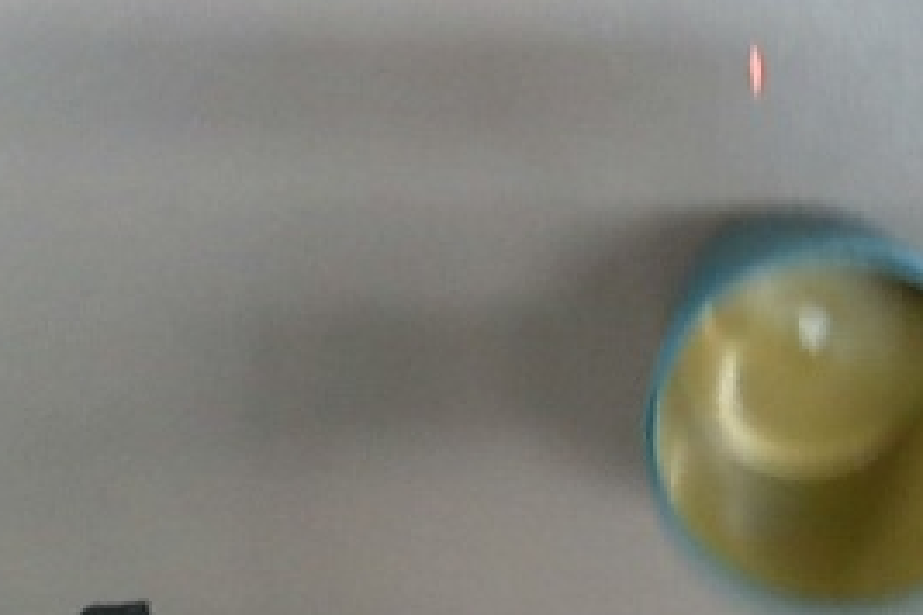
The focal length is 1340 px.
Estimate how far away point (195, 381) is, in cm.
38.5
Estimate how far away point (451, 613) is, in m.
0.384
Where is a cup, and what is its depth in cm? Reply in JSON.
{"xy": [852, 440], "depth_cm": 36.9}
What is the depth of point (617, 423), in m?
0.379
